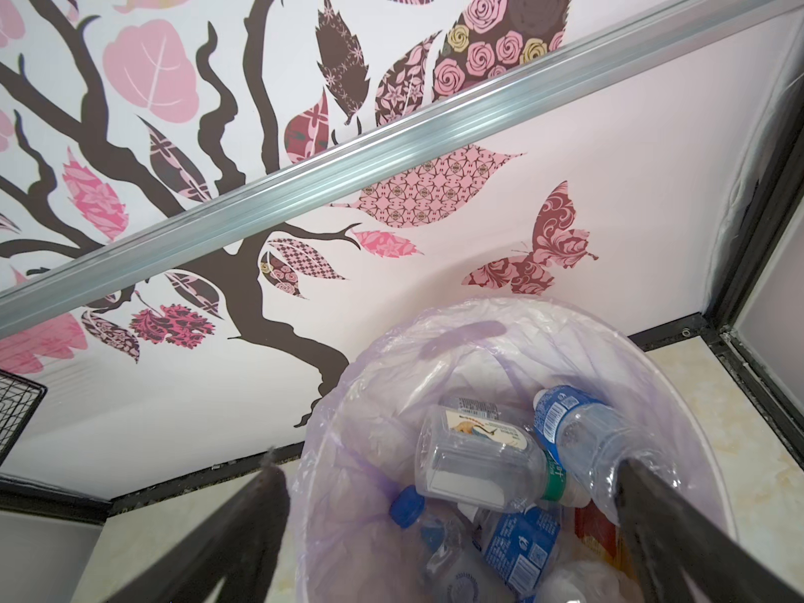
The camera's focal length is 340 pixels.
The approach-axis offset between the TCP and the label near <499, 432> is 16 cm.
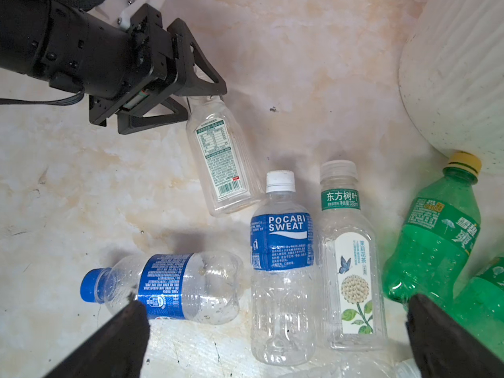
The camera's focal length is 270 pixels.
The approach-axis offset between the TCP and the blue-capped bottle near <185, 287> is 11 cm.
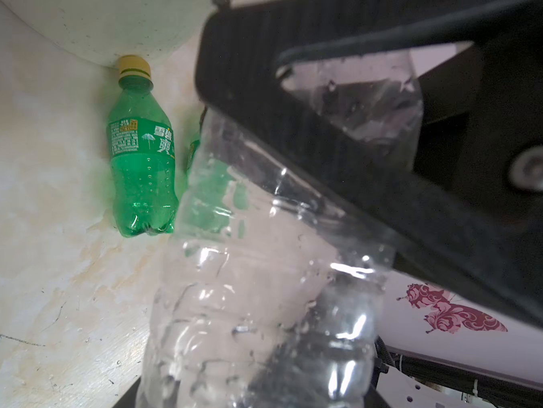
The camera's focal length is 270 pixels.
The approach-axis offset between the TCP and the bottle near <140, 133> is 19 cm.
